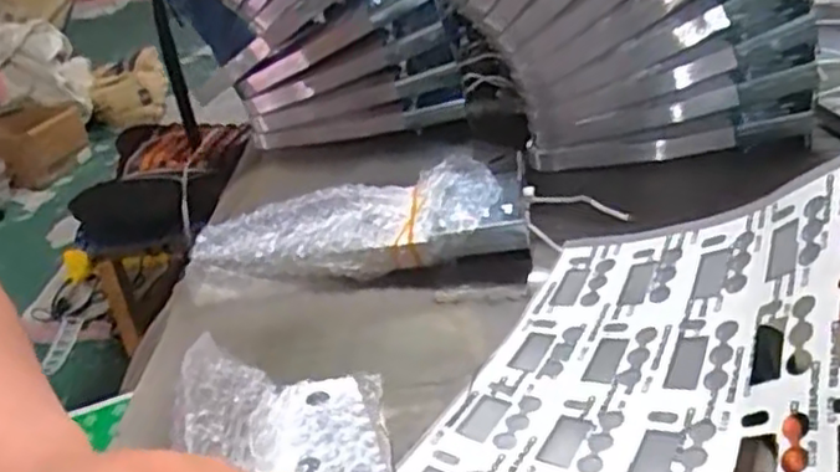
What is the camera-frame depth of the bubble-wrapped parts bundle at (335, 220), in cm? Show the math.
Edges: (186, 268), (522, 193)
Physical size across the view ~ 17.1 cm
Size in the image = sqrt((522 - 186)**2 + (268 - 193)**2) = 344 px
Focal length ~ 800 px
Distance = focal length * physical size / size in the image = 800 * 17.1 / 344 = 39.8 cm
